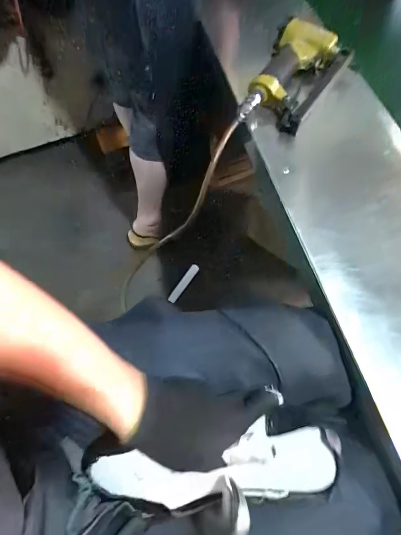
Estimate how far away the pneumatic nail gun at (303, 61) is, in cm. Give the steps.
Opposite edges: (332, 31), (279, 132)
Physical span ≈ 17.6 cm
Apparent span = √((332 - 279)² + (132 - 31)²) = 114 px
Focal length ≈ 340 px
Distance = focal length · physical span / apparent span = 340 · 17.6 / 114 = 52.5 cm
